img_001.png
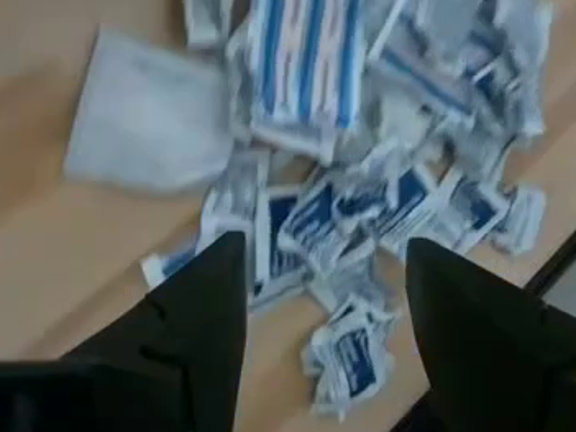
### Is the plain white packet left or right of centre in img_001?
left

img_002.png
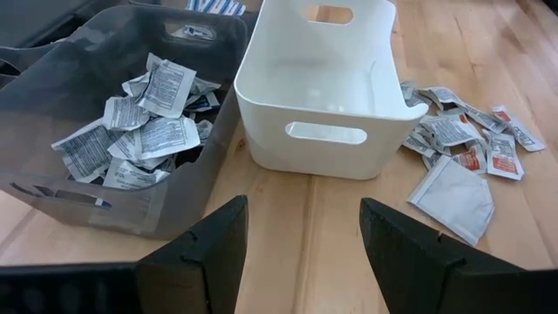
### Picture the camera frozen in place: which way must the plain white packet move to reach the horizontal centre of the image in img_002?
left

